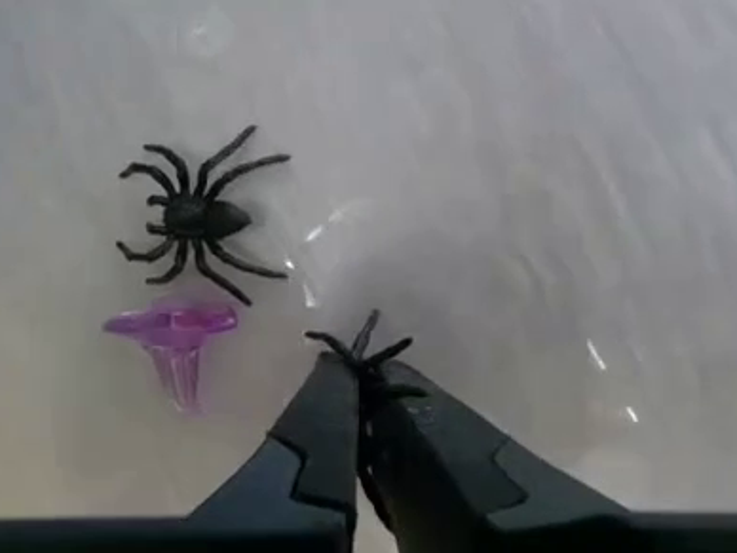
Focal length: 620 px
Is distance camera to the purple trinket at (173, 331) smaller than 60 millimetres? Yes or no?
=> no
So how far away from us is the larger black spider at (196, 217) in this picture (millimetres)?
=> 105 millimetres
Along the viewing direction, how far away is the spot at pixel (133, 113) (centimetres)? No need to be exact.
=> 11 centimetres
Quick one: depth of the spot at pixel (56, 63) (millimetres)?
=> 106 millimetres
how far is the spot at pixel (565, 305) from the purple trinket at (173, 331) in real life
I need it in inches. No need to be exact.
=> 3 inches
